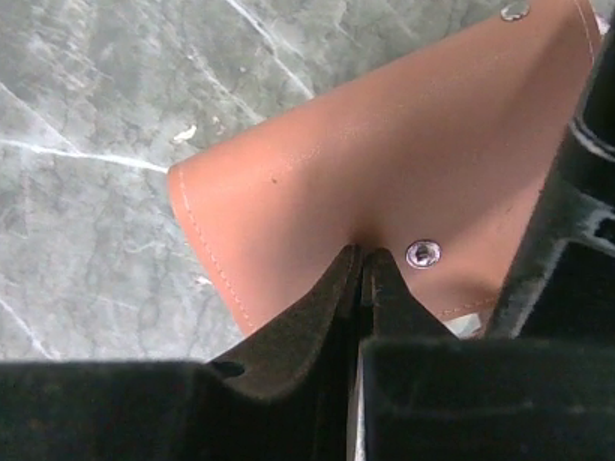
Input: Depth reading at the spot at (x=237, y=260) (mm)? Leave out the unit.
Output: 155
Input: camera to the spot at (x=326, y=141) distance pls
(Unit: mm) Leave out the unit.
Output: 140
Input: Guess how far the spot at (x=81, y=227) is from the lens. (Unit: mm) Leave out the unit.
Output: 168
